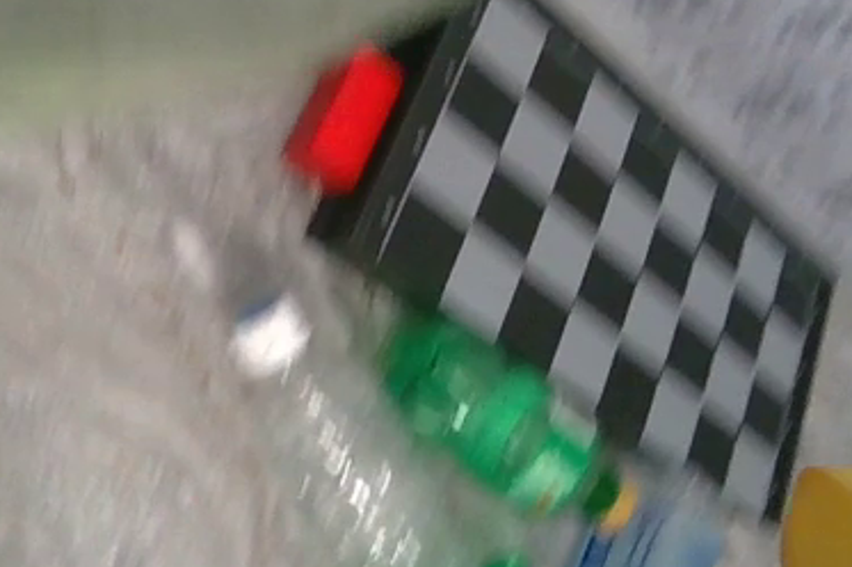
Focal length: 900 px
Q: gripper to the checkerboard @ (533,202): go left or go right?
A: Right, no doubt.
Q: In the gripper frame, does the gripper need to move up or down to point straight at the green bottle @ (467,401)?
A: The gripper should go down.
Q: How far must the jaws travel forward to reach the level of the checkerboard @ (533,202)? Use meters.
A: 0.346 m from the fingertips.
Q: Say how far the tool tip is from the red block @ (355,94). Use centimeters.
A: That's about 33.6 cm.
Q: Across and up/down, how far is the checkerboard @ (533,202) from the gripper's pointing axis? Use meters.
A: It's 0.100 m right and 0.135 m down.
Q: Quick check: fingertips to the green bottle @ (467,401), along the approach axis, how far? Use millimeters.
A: 259 mm more.
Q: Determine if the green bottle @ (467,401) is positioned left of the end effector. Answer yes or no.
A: no
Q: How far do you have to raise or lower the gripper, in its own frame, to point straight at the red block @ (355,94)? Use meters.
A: Go 0.071 m down.
